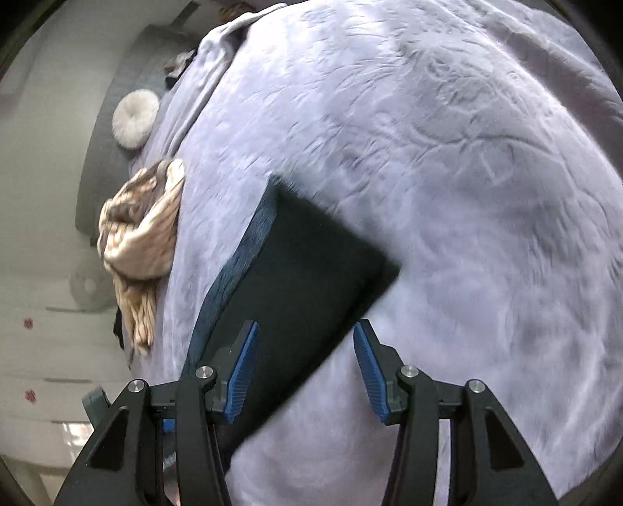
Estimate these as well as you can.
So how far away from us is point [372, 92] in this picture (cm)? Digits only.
14.5
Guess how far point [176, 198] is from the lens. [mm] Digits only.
393
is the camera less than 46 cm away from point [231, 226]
yes
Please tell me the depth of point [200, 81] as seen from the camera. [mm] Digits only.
493
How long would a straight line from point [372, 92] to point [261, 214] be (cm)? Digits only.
14.5
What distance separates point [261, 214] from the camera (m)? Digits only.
0.216
